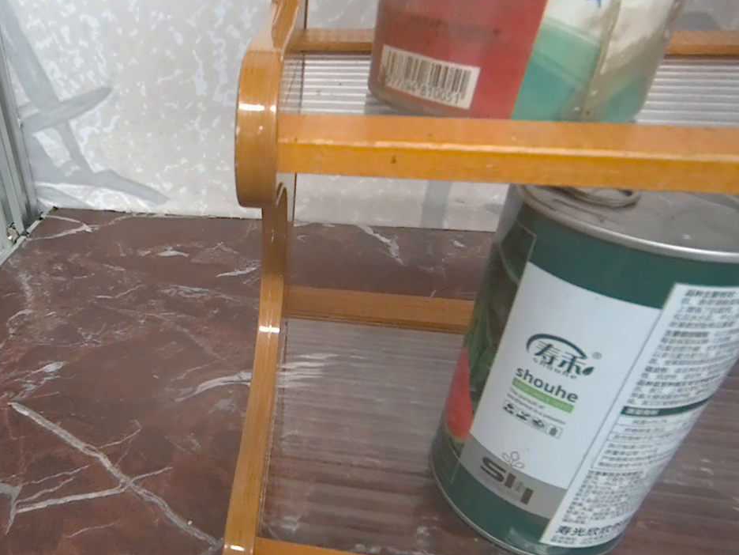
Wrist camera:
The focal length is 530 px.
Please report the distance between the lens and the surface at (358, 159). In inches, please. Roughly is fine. 6 inches
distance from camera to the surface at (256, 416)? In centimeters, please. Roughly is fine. 22 centimeters
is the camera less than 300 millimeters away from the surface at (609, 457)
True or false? true
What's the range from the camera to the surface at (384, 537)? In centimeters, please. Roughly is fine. 23 centimeters
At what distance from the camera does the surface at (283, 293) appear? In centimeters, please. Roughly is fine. 25 centimeters
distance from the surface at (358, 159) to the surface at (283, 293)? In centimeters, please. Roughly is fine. 12 centimeters
